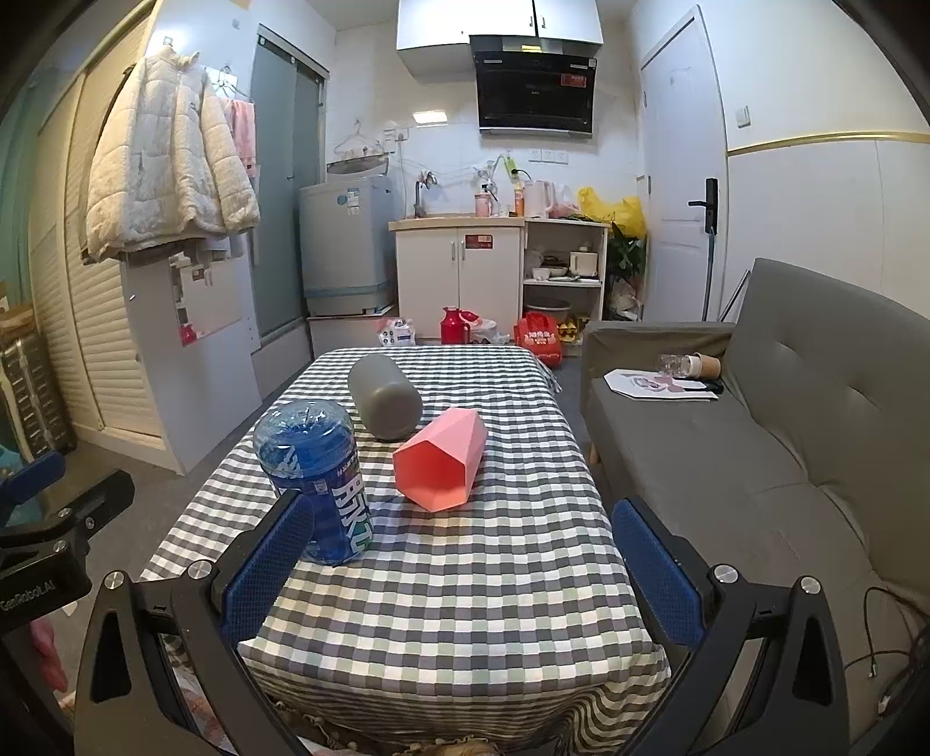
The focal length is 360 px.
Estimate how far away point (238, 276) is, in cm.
134.8
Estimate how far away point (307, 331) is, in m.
2.057
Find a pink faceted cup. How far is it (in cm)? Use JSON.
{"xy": [442, 459], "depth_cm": 27.1}
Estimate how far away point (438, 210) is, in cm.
212.5
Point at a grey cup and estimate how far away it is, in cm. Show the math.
Pixel: (383, 395)
Endpoints: (358, 412), (411, 383)
Span in the image = sqrt((411 - 358)^2 + (412 - 383)^2) = 60 px
Actual span: about 6.5 cm
Distance from the camera = focal length * actual span / span in the image = 360 * 6.5 / 60 = 39.0 cm
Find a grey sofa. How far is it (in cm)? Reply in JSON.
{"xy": [755, 435], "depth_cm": 71.3}
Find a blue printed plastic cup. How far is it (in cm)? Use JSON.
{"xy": [314, 466], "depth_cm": 20.0}
